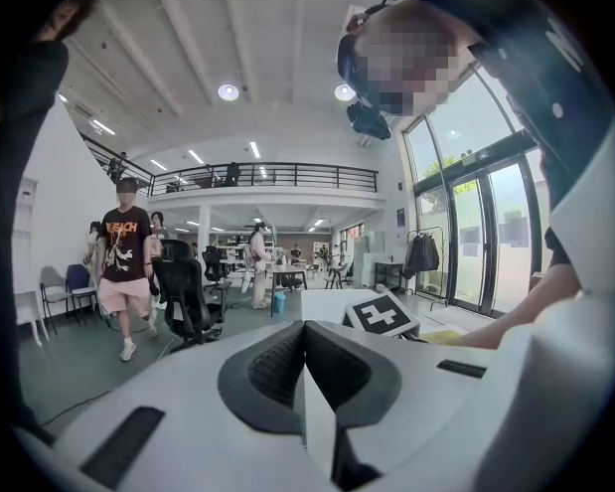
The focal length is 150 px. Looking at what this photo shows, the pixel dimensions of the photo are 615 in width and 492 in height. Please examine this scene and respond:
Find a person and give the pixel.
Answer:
(123, 262)

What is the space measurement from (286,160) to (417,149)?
368.2 cm

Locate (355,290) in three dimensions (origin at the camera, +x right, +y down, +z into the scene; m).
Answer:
(0.413, 0.386, 1.243)

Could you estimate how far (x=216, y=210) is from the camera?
15.428ft

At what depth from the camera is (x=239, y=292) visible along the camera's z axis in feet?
11.454

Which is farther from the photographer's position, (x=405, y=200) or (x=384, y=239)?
(x=384, y=239)

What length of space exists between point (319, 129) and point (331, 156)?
40.87 inches

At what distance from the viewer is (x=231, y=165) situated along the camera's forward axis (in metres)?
4.076

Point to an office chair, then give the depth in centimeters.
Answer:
(189,296), 96.5 centimeters

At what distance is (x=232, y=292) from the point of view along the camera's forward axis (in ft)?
11.271

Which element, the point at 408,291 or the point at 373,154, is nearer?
the point at 408,291

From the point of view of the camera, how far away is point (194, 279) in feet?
3.136

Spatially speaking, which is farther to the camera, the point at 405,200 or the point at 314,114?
the point at 314,114

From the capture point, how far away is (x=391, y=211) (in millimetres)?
3868

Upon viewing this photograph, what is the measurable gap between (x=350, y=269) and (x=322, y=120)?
18.404 feet

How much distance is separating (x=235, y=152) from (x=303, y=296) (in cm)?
706.3

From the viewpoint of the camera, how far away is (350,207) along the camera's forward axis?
167.66 inches

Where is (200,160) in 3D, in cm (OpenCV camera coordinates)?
(-497.0, -402.8, 555.5)

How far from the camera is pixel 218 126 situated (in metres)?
3.906
